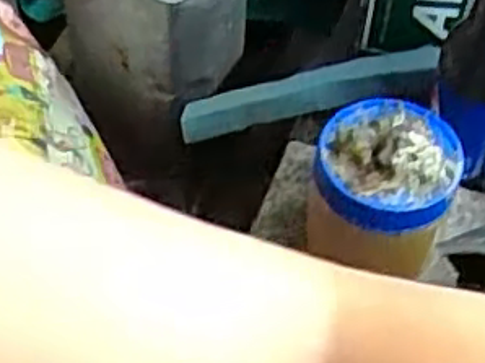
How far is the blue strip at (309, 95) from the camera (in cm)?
59.9
